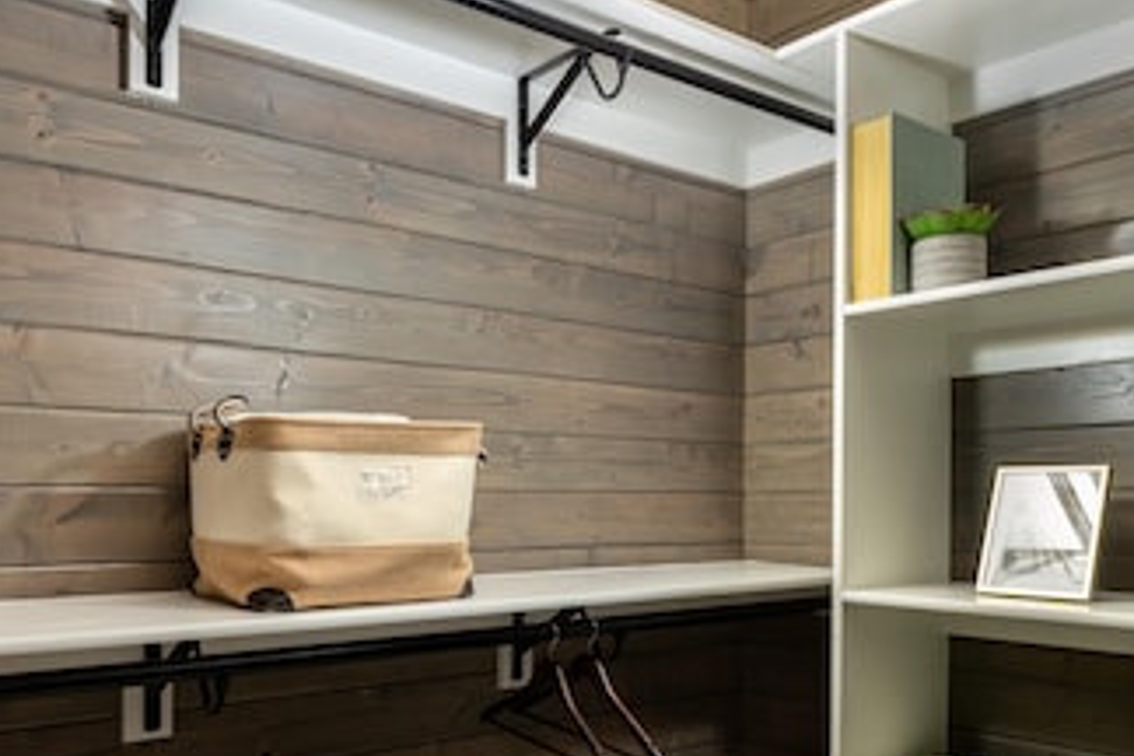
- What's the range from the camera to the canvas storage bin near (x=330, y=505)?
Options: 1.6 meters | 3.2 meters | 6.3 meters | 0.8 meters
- 1.6 meters
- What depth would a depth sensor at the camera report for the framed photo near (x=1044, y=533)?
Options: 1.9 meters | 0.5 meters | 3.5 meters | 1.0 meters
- 1.9 meters
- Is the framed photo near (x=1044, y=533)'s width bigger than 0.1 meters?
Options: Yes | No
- Yes
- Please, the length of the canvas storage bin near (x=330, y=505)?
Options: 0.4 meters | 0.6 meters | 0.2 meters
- 0.4 meters
